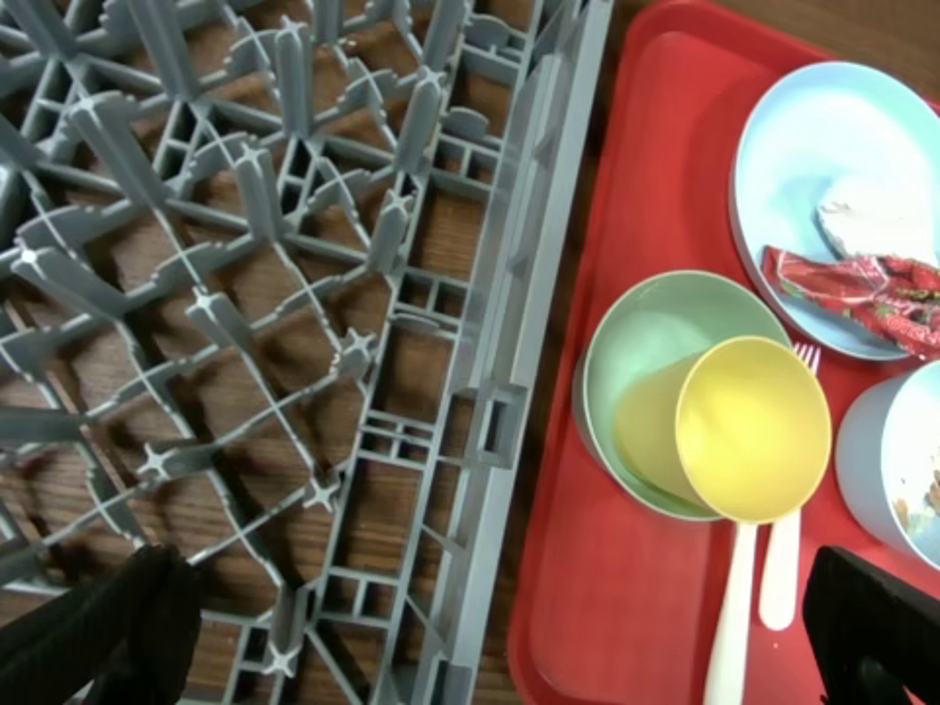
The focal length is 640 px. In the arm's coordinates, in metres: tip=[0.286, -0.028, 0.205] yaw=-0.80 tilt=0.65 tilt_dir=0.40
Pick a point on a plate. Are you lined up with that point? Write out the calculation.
Plate: pixel (843, 124)
Where the gripper would land, going straight down: (379, 489)
Error right in the image ≈ 0.285 m
Error up in the image ≈ 0.226 m
Image right, in the arm's axes = (cos(yaw), sin(yaw)) = (cos(-0.80), sin(-0.80)) = (0.697, -0.717)
Image up, in the arm's axes = (-sin(yaw), cos(yaw)) = (0.717, 0.697)
Move = error right × image right + error up × image up = 0.285 × (0.697, -0.717) + 0.226 × (0.717, 0.697) = (0.361, -0.047) m
Target = tip + move = (0.286, -0.028) + (0.361, -0.047) = (0.647, -0.075) m
Length of the move = √(0.361² + (-0.047)²) = 0.364 m
Lined up (within 0.02 m)? 0.364 ≥ 0.02, so no
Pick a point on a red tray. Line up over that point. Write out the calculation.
Red tray: pixel (625, 566)
Where the gripper would land, going straight down: (379, 489)
Error right in the image ≈ 0.129 m
Error up in the image ≈ -0.042 m
Image right, in the arm's axes = (cos(yaw), sin(yaw)) = (cos(-0.80), sin(-0.80)) = (0.697, -0.717)
Image up, in the arm's axes = (-sin(yaw), cos(yaw)) = (0.717, 0.697)
Move = error right × image right + error up × image up = 0.129 × (0.697, -0.717) + (-0.042) × (0.717, 0.697) = (0.060, -0.122) m
Target = tip + move = (0.286, -0.028) + (0.060, -0.122) = (0.346, -0.150) m
Length of the move = √(0.060² + (-0.122)²) = 0.136 m
Lined up to begin with (within 0.02 m)? 0.136 ≥ 0.02, so no
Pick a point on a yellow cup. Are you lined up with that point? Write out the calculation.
Yellow cup: pixel (721, 420)
Where the gripper would land, going straight down: (379, 489)
Error right in the image ≈ 0.167 m
Error up in the image ≈ 0.034 m
Image right, in the arm's axes = (cos(yaw), sin(yaw)) = (cos(-0.80), sin(-0.80)) = (0.697, -0.717)
Image up, in the arm's axes = (-sin(yaw), cos(yaw)) = (0.717, 0.697)
Move = error right × image right + error up × image up = 0.167 × (0.697, -0.717) + 0.034 × (0.717, 0.697) = (0.141, -0.096) m
Target = tip + move = (0.286, -0.028) + (0.141, -0.096) = (0.427, -0.124) m
Length of the move = √(0.141² + (-0.096)²) = 0.171 m
Lined up (within 0.02 m)? 0.171 ≥ 0.02, so no
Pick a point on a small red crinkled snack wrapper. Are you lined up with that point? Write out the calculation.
Small red crinkled snack wrapper: pixel (929, 310)
Where the gripper would land, going straight down: (379, 489)
Error right in the image ≈ 0.306 m
Error up in the image ≈ 0.099 m
Image right, in the arm's axes = (cos(yaw), sin(yaw)) = (cos(-0.80), sin(-0.80)) = (0.697, -0.717)
Image up, in the arm's axes = (-sin(yaw), cos(yaw)) = (0.717, 0.697)
Move = error right × image right + error up × image up = 0.306 × (0.697, -0.717) + 0.099 × (0.717, 0.697) = (0.284, -0.150) m
Target = tip + move = (0.286, -0.028) + (0.284, -0.150) = (0.570, -0.178) m
Length of the move = √(0.284² + (-0.150)²) = 0.321 m
Lined up (within 0.02 m)? 0.321 ≥ 0.02, so no
